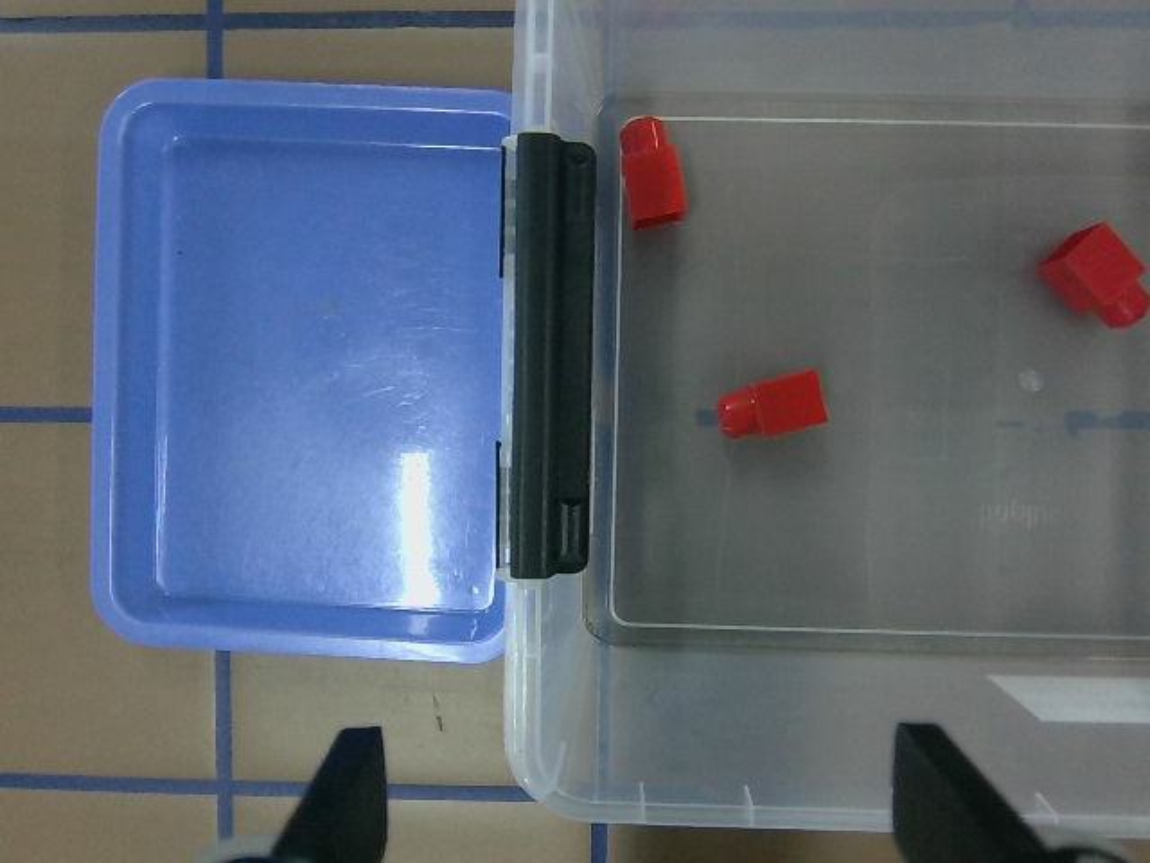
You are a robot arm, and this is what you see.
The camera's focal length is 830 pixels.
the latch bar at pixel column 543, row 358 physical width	3 cm
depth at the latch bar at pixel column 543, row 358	34 cm
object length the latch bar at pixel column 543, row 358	18 cm
